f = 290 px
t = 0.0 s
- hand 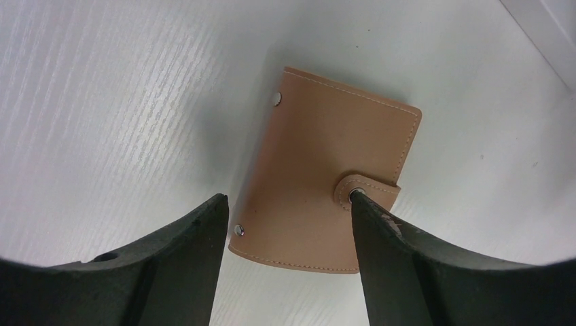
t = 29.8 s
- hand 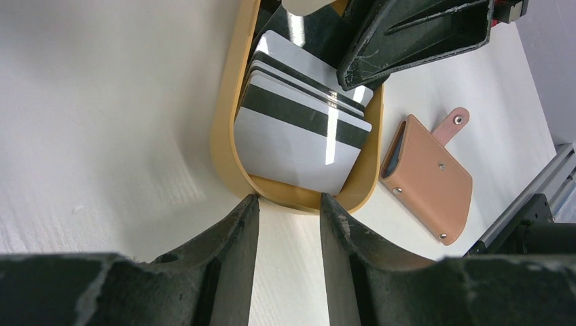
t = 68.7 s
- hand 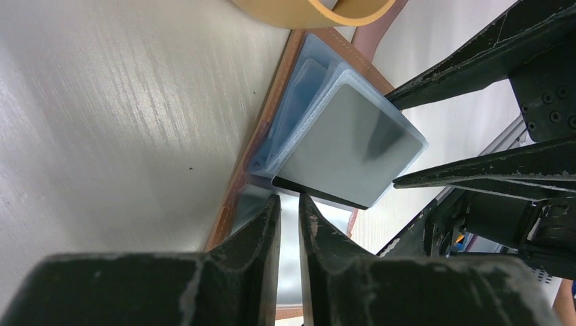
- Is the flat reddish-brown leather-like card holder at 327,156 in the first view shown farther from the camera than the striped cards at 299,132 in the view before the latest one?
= No.
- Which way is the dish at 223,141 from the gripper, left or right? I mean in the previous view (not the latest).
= left
